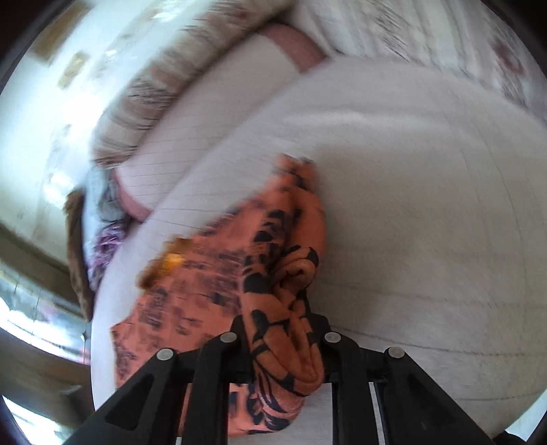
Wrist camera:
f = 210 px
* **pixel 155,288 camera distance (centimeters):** 34.8
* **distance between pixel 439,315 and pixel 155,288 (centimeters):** 42.5
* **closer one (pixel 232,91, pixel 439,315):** pixel 439,315
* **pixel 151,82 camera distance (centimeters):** 36.9
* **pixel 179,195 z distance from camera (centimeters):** 55.5
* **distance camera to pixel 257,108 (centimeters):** 55.5
